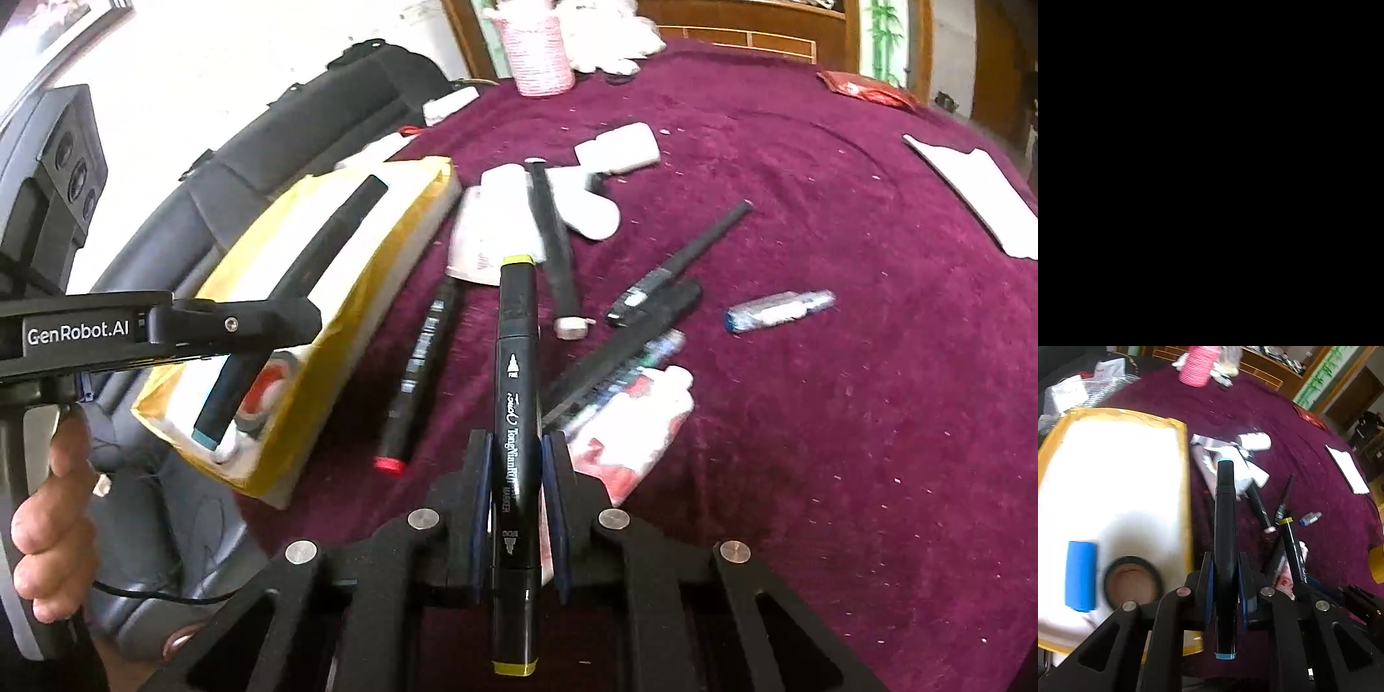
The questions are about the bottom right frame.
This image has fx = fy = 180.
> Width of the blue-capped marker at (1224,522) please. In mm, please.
Maybe 17 millimeters.
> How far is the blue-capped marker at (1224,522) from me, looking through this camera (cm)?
12.8 centimeters, roughly.
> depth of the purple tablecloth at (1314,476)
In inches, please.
Roughly 15.6 inches from the viewpoint.
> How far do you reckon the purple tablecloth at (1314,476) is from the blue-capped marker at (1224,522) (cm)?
Looks like 35.9 centimeters.
